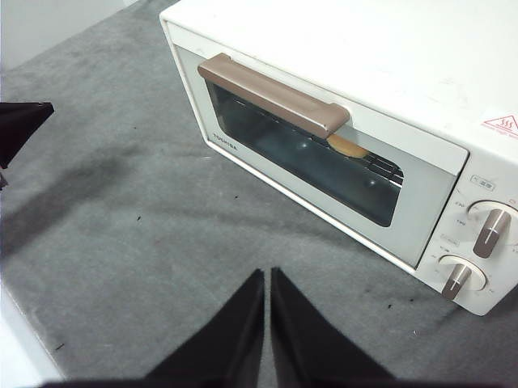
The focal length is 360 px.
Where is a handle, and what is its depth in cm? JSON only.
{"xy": [319, 117], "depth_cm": 24.9}
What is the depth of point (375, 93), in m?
0.239
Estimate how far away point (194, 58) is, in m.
0.369
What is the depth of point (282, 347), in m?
0.097
